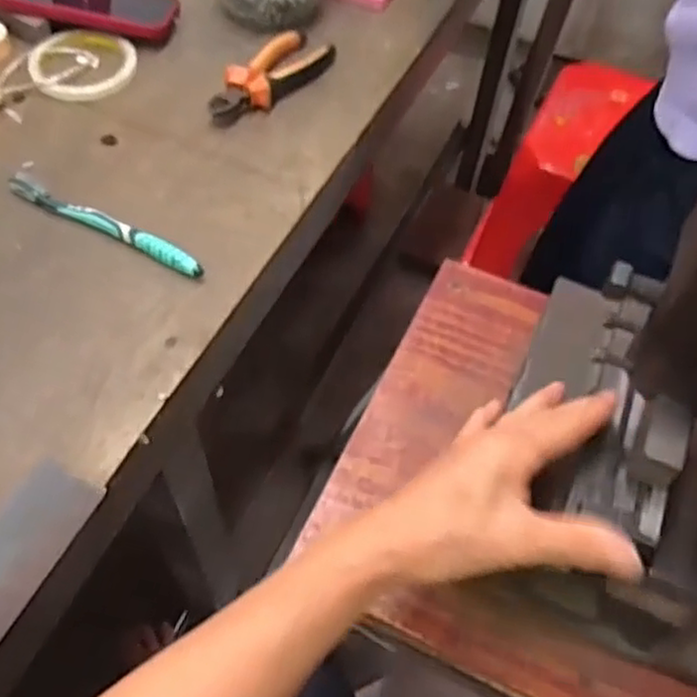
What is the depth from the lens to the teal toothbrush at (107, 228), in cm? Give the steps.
Edges: (9, 179), (203, 272)
Physical size parallel to the image plane ≈ 17.0 cm
Apparent size = √((203 − 9)² + (272 − 179)²) = 215 px
Focal length ≈ 720 px
Distance from the camera = focal length × physical size / apparent size = 720 × 17.0 / 215 = 56.9 cm
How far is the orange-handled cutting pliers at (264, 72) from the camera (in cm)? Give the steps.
Edges: (212, 122), (333, 44)
Physical size parallel to the image plane ≈ 13.4 cm
Apparent size = √((333 − 212)² + (122 − 44)²) = 144 px
Distance from the camera = focal length × physical size / apparent size = 720 × 13.4 / 144 = 67.0 cm
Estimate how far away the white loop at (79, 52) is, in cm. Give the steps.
Edges: (26, 64), (137, 64)
Physical size parallel to the image plane ≈ 10.5 cm
Apparent size = 137 − 26 = 111 px
Distance from the camera = focal length × physical size / apparent size = 720 × 10.5 / 111 = 68.1 cm
